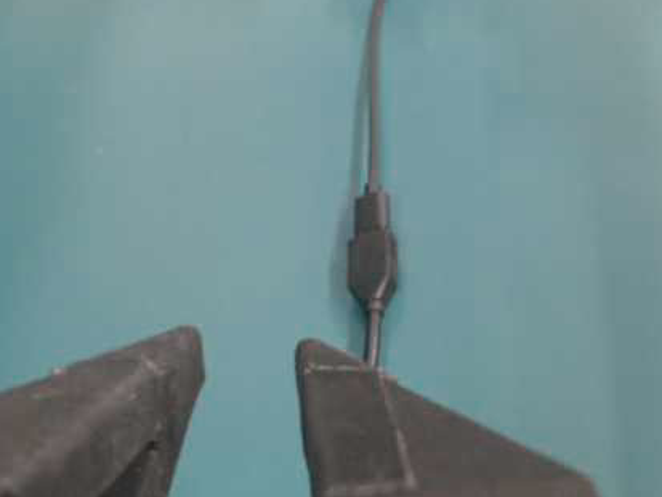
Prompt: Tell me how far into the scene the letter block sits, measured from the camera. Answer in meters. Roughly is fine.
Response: Not in frame.

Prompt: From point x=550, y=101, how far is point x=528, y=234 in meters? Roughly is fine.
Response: 0.07

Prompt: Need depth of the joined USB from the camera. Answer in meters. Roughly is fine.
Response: 0.38

